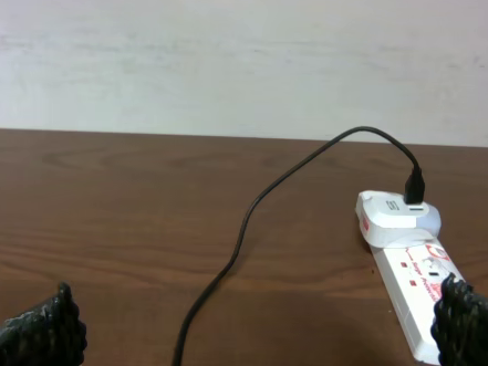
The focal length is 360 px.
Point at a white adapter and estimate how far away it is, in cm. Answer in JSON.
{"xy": [401, 227], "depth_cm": 32.6}
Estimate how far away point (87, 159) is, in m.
0.54
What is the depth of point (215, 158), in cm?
54.8
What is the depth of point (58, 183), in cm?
47.7
